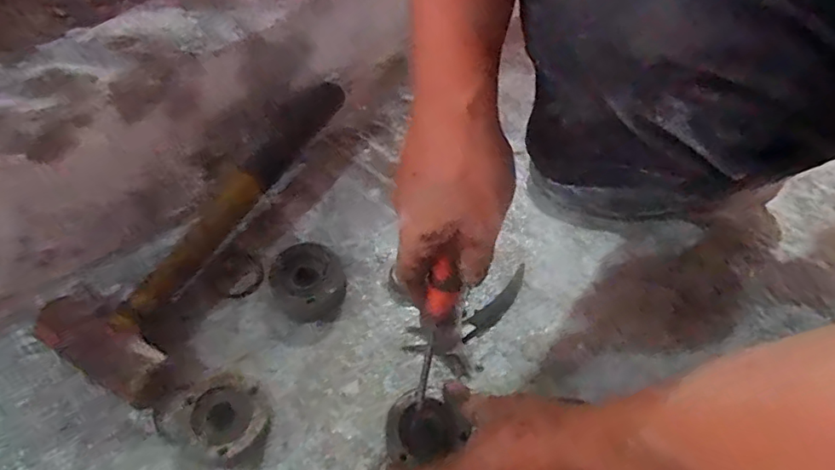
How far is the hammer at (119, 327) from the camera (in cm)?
53.7
